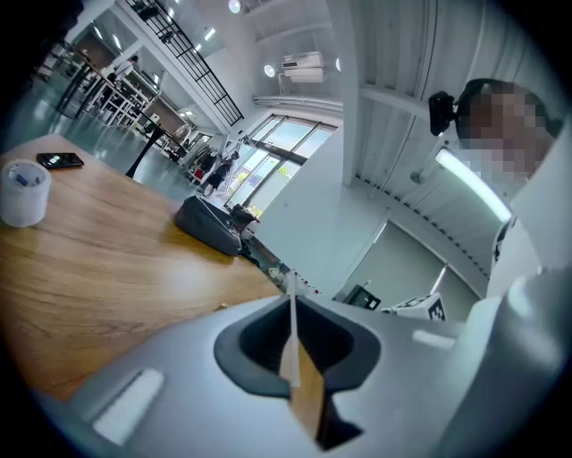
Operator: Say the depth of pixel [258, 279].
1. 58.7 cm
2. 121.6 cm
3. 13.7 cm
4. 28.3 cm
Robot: 1
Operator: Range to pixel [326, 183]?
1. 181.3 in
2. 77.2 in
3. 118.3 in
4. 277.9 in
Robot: 3
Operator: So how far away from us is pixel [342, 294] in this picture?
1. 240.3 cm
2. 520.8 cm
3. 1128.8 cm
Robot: 1
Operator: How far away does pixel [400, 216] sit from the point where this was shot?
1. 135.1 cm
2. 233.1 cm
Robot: 2
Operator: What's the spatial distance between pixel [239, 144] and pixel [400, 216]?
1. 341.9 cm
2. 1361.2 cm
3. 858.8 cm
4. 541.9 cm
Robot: 4
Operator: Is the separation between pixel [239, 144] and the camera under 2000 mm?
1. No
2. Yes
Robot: 1
